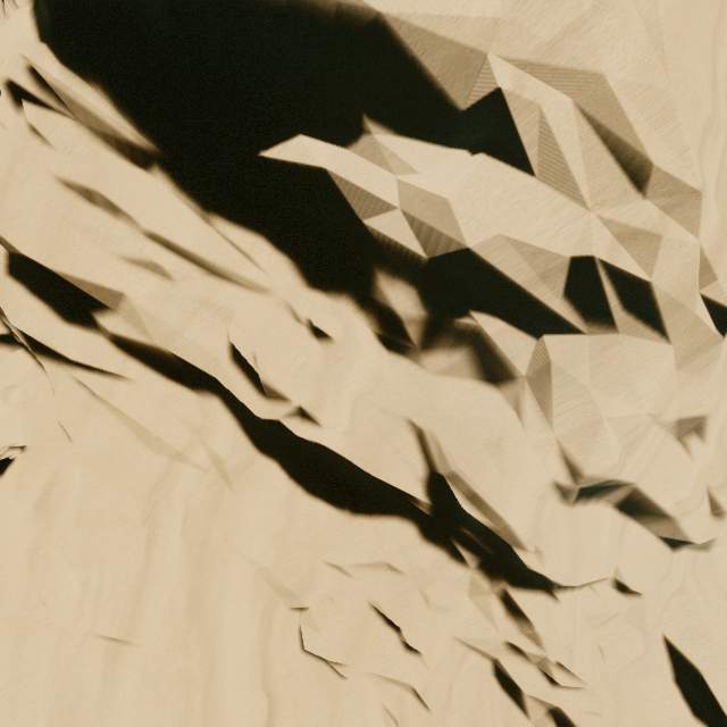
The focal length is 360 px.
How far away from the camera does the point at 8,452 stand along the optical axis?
7.45 metres

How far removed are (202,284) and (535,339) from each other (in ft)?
17.7

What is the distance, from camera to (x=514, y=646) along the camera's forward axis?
24.8 ft

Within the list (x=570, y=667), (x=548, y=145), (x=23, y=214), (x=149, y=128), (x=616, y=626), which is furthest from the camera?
(x=616, y=626)

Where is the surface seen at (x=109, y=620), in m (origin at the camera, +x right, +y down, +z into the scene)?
(-4.80, 4.87, 6.88)

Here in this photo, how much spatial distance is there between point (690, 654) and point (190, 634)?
1004 centimetres

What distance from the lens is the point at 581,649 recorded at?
7223 millimetres

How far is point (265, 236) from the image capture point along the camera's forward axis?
6.00 m

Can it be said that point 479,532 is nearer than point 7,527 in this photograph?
Yes

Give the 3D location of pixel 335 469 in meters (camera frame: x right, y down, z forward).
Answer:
(-0.56, 2.14, 7.33)

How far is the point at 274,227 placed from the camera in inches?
234

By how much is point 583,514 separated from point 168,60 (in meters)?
9.59

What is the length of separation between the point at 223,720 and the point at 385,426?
728 centimetres

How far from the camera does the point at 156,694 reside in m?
7.18

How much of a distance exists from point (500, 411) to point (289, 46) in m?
5.53

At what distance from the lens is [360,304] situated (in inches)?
244

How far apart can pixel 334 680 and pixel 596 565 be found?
6.19 meters

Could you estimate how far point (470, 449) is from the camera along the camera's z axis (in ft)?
17.9

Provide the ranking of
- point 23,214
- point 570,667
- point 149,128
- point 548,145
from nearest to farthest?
point 548,145, point 149,128, point 23,214, point 570,667

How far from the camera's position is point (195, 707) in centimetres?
739

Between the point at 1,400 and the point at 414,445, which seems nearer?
the point at 414,445

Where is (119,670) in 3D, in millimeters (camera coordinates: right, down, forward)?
(-4724, 5957, 7047)
